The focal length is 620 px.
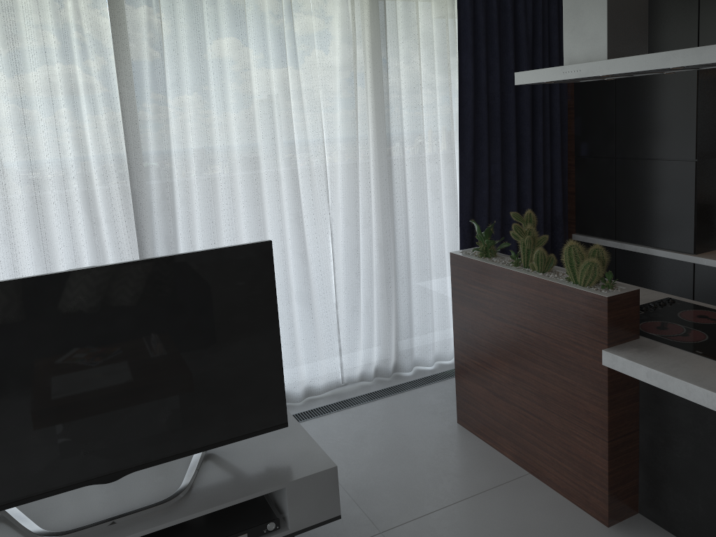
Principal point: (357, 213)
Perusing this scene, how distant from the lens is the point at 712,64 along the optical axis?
230cm

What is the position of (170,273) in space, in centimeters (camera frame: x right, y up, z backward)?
(-62, -20, -203)

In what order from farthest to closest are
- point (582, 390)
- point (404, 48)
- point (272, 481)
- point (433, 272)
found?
point (433, 272)
point (404, 48)
point (582, 390)
point (272, 481)

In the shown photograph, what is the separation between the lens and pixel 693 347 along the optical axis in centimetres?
231

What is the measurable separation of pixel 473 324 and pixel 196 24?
6.93 ft

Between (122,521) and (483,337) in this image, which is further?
(483,337)

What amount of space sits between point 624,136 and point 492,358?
1878mm

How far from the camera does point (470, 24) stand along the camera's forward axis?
12.9 feet

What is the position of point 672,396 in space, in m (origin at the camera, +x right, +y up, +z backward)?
(1.20, -0.70, -2.35)

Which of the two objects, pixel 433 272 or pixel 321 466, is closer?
pixel 321 466

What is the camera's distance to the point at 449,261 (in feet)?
13.7

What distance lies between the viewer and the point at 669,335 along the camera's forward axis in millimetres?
2451

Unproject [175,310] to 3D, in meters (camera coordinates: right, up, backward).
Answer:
(-0.61, -0.32, -2.05)

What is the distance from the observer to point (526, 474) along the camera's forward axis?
2886 millimetres

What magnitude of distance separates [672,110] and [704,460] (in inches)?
85.1

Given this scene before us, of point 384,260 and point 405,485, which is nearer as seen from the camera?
point 405,485

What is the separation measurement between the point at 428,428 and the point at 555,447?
826 mm

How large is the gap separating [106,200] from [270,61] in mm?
1162

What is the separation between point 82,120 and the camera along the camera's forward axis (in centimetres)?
307

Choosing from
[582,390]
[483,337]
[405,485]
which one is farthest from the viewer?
[483,337]

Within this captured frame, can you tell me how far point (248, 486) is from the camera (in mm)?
2065

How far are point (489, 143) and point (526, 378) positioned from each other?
181 centimetres

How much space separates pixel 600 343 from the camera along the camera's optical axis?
2.40 metres
